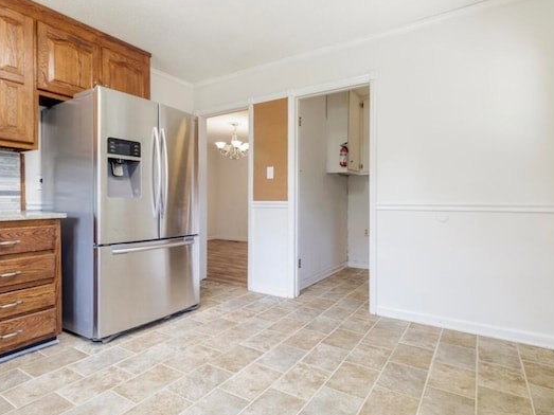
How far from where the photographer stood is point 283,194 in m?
3.41

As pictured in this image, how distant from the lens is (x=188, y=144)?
2831 mm

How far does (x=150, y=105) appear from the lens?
8.30 feet

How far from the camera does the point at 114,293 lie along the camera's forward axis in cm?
232

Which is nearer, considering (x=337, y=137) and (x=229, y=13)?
(x=229, y=13)

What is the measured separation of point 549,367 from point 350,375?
1195 mm

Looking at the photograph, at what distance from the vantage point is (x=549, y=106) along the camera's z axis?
2.18m

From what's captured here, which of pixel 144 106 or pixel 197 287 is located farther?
pixel 197 287

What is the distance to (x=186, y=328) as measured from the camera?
8.33 ft

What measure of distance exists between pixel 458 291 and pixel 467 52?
1.80 metres

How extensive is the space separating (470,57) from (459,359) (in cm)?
212

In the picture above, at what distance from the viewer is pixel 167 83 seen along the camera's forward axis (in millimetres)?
3789

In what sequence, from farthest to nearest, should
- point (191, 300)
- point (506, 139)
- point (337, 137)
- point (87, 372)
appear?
point (337, 137), point (191, 300), point (506, 139), point (87, 372)

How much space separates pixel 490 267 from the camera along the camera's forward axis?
2362 mm

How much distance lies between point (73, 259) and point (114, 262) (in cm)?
35

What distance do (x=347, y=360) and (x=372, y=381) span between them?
25 cm

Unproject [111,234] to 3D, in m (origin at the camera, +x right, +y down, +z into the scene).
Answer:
(-1.15, 0.19, 2.30)

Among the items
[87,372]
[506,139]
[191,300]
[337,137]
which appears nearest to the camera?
[87,372]

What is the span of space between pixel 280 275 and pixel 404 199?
1484 mm

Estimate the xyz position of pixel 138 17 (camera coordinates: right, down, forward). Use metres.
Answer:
(-1.09, -1.49, 2.58)

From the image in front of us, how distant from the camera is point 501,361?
2005mm

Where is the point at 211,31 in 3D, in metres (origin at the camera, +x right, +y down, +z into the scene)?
(-0.56, -1.49, 2.79)
